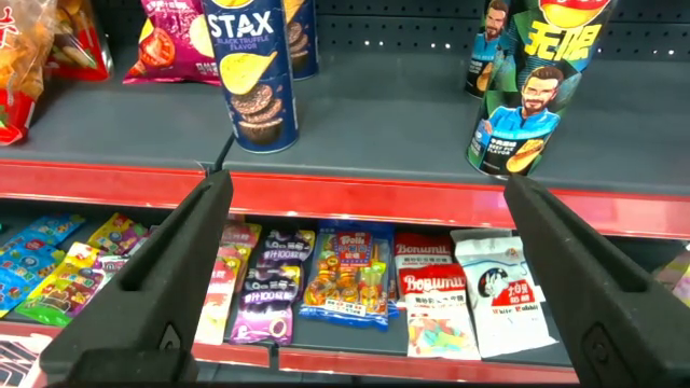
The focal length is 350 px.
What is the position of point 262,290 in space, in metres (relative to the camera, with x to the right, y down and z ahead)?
(-0.152, 0.172, 0.681)

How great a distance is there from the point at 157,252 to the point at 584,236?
0.366ft

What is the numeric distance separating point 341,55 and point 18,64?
1.251 ft

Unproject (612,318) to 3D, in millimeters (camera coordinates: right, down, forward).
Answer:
(57, 25, 74)

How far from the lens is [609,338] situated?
74 mm

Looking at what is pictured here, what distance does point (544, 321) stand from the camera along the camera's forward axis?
64.3cm

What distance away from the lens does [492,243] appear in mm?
701

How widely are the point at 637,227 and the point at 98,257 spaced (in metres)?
0.893

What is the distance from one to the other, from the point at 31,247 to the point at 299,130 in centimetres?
77.3

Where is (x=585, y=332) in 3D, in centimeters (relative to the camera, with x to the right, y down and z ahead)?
(5.7, 3.1, 8.2)

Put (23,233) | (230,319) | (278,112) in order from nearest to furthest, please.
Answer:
(278,112), (230,319), (23,233)

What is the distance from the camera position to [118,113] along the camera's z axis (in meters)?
0.411

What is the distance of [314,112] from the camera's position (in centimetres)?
40.7

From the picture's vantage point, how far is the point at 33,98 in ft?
1.323

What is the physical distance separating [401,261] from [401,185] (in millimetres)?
419

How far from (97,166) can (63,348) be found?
0.345 meters

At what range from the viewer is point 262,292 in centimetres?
67.7

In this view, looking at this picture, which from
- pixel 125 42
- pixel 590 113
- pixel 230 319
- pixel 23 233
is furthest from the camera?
pixel 23 233

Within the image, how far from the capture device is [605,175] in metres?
0.326

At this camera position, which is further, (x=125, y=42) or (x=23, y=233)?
(x=23, y=233)

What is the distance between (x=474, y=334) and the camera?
63.5cm

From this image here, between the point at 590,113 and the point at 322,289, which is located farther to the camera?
the point at 322,289

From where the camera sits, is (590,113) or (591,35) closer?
(591,35)
